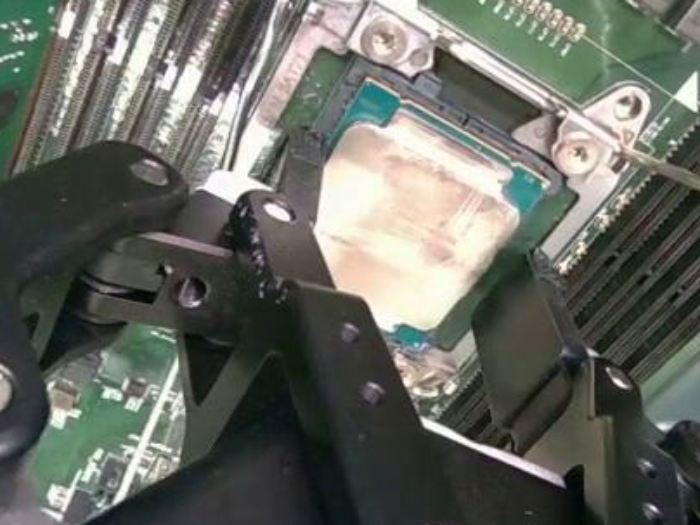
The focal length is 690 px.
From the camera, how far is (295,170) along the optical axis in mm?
127

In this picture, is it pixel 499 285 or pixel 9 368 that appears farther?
pixel 499 285

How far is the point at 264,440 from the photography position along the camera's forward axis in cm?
7.3

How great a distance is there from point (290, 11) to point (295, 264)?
5.7 centimetres

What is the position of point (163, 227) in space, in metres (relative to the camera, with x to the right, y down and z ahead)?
(-0.029, -0.005, 0.107)

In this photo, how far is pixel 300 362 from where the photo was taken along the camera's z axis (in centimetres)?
8.0

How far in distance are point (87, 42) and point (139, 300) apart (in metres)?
0.059

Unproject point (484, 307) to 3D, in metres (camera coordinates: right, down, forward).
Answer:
(0.031, 0.010, 0.158)

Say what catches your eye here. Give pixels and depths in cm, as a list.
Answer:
- cpu (416,201): 14.4 cm

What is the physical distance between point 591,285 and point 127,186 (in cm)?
11.0

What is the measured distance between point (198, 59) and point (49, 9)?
0.089 ft

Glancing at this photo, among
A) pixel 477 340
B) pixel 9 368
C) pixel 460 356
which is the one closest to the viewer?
pixel 9 368

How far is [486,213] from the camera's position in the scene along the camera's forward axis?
14.5cm

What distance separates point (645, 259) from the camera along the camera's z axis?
15.8 cm

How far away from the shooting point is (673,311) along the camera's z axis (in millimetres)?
166

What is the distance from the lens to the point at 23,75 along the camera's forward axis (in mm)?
127

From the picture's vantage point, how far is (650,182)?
0.149 m

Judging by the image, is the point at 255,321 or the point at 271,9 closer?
the point at 255,321
